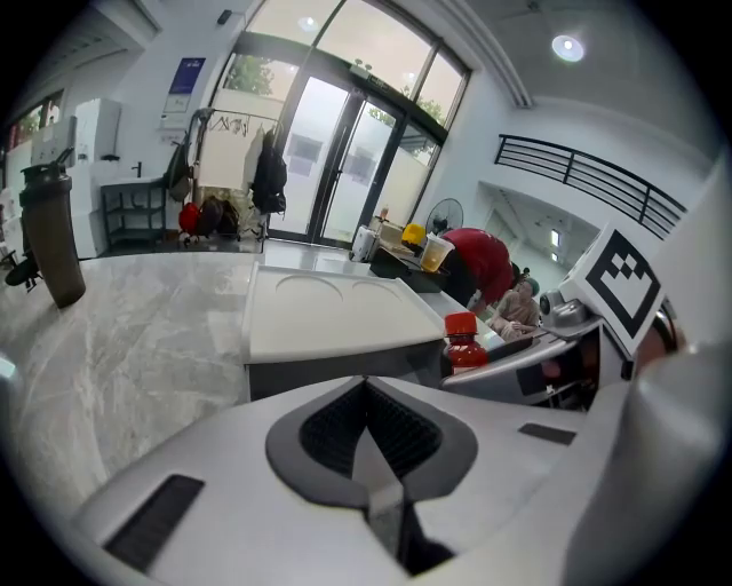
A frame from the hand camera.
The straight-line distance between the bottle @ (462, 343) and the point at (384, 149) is 312 cm.
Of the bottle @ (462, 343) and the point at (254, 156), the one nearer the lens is the bottle @ (462, 343).
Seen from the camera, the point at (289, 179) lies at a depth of 200 cm.
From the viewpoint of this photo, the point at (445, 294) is 61 cm away.
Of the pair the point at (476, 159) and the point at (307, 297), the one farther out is the point at (476, 159).
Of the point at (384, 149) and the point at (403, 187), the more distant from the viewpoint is the point at (403, 187).
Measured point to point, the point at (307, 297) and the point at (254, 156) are 220 cm apart.
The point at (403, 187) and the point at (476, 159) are 179 cm apart.
